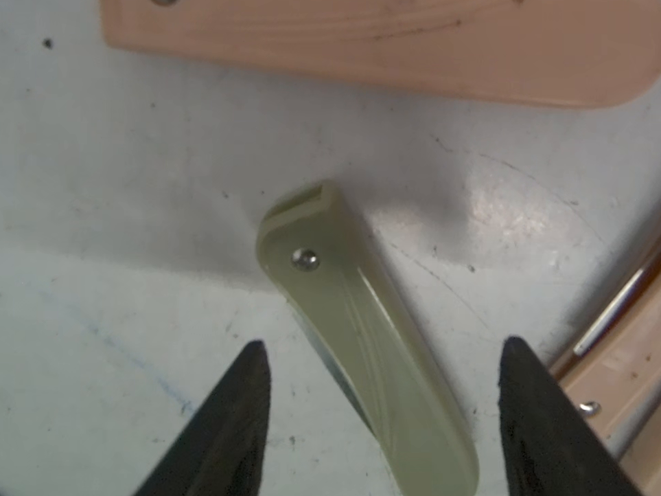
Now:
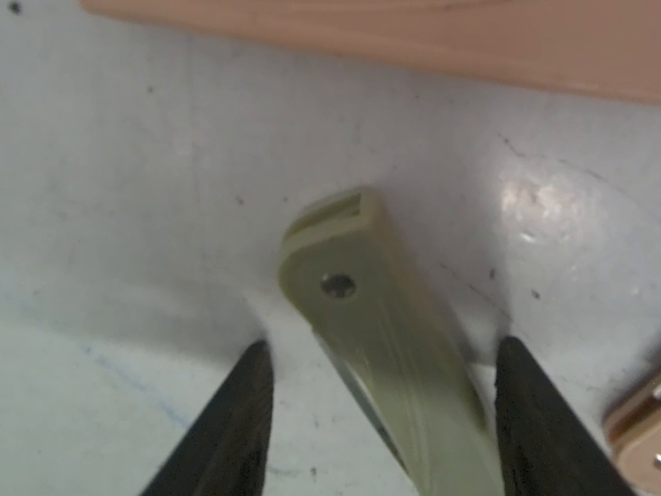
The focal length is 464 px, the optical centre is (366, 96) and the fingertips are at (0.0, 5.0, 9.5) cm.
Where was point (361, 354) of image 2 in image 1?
[327, 319]
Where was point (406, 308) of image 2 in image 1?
[361, 278]
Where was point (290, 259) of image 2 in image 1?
[266, 239]
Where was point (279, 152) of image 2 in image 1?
[257, 153]
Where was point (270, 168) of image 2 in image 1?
[249, 166]
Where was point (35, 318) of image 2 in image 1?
[51, 302]
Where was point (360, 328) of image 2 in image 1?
[325, 295]
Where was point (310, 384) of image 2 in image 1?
[287, 356]
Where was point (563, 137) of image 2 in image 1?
[481, 136]
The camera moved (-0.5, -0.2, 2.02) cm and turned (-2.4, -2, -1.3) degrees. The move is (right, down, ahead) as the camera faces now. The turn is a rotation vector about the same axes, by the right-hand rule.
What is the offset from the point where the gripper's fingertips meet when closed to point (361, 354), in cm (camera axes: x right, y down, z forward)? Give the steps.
Match in image 1: (327, 319)
Lens distortion: small
Without the rotation = (327, 319) rotated by (2.4, 2, 1.3) degrees = (339, 294)
Shift in y = 294 − 354 = -60 px
Pixels from centre = 294 − 96 = 198 px
Depth = (focal length × move down − pixels from centre × move ahead) ÷ shift = (464 × (-0.2) − 198 × 2.02) ÷ (-60) = (-92.8 − 399.96) ÷ (-60) = -492.76 ÷ (-60) = 8.2 cm
Right of the camera ≈ -0.1 cm
Down from the camera ≈ 4.3 cm
From the fingertips = (right, down, depth) − fingertips = (-0.1, 4.3, 8.2) − (0.0, 5.0, 9.5) = (-0.1, -0.7, -1.3) cm
If I closed now, would that point be between the fingertips? maybe
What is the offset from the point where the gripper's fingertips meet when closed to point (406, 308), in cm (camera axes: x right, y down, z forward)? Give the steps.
Match in image 1: (361, 278)
Lens distortion: small
Without the rotation = (361, 278) rotated by (2.4, 2, 1.3) degrees = (373, 256)
Shift in y = 256 − 308 = -52 px
Pixels from centre = 256 − 96 = 160 px
Depth = (focal length × move down − pixels from centre × move ahead) ÷ shift = (464 × (-0.2) − 160 × 2.02) ÷ (-52) = (-92.8 − 323.2) ÷ (-52) = -416 ÷ (-52) = 8.0 cm
Right of the camera ≈ 0.7 cm
Down from the camera ≈ 3.4 cm
From the fingertips = (right, down, depth) − fingertips = (0.7, 3.4, 8.0) − (0.0, 5.0, 9.5) = (0.7, -1.6, -1.5) cm
If I closed now, would that point be between the fingertips? no
